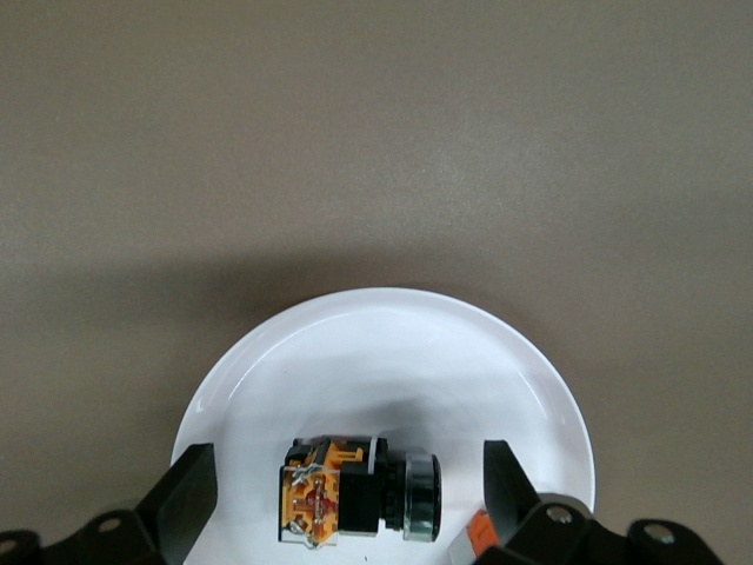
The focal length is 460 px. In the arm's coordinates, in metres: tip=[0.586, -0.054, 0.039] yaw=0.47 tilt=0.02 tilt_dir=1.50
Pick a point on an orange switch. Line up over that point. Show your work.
Orange switch: at (353, 489)
Going straight down, the gripper lands at: (353, 405)
Error right in the picture ≈ 0.001 m
Error up in the picture ≈ -0.025 m
Picture right, in the arm's axes = (cos(yaw), sin(yaw)) = (cos(0.47), sin(0.47)) = (0.892, 0.453)
Picture up, in the arm's axes = (-sin(yaw), cos(yaw)) = (-0.453, 0.892)
Move = error right × picture right + error up × picture up = 0.001 × (0.892, 0.453) + (-0.025) × (-0.453, 0.892) = (0.012, -0.022) m
Goal = tip + move = (0.586, -0.054) + (0.012, -0.022) = (0.598, -0.076) m
Distance to move = √(0.012² + (-0.022)²) = 0.025 m
Lined up already (within 0.02 m)? 0.025 ≥ 0.02, so no
